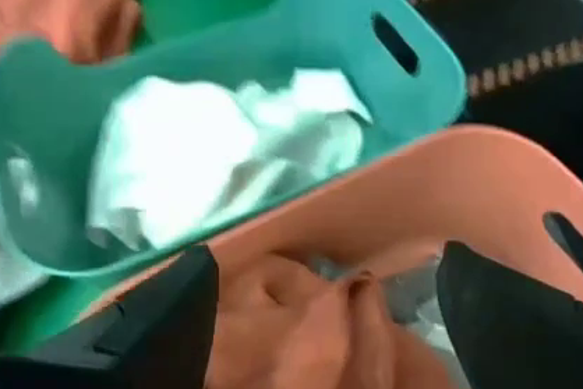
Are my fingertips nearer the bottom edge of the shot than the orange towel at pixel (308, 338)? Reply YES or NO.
NO

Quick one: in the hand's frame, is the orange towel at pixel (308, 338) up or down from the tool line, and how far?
2.8 in down

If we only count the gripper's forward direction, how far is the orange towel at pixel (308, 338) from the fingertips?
2.6 in

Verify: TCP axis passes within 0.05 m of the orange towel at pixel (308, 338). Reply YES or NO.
NO

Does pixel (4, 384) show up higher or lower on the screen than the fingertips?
lower

